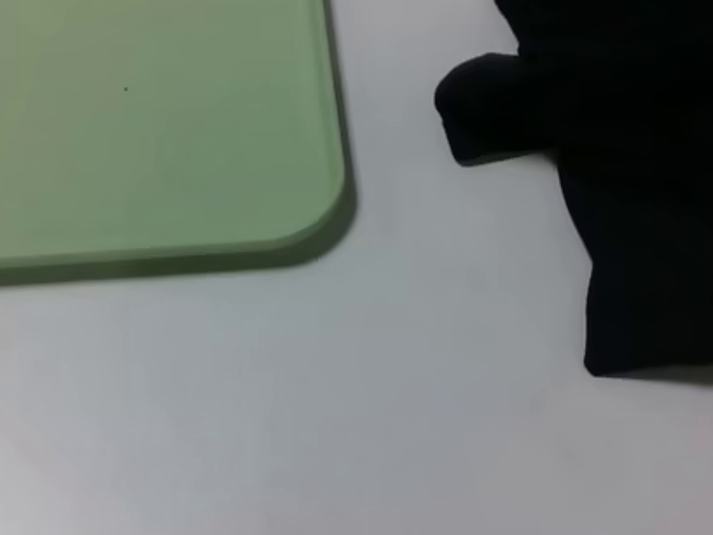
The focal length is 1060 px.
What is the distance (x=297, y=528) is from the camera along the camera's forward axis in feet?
1.16

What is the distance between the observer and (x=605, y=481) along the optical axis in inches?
14.48

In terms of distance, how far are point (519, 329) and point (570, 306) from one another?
2.2cm

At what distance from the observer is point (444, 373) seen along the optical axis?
0.38m

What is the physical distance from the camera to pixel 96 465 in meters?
0.36

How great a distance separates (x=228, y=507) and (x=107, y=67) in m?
0.19

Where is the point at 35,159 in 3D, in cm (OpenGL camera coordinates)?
(-12.6, 4.2, -41.5)

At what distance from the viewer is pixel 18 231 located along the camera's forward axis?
0.40m

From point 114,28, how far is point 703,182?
0.25m

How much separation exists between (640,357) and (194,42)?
222mm

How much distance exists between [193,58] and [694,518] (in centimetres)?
26.4

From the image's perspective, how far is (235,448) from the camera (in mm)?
365

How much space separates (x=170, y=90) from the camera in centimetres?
43.5

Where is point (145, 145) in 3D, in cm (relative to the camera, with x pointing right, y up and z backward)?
(-8.4, 4.8, -42.1)

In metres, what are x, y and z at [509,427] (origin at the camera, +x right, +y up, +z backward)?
(0.054, -0.056, -0.375)

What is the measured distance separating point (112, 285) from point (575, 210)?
0.591ft

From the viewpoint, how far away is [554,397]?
382mm

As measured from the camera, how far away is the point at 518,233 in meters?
0.41
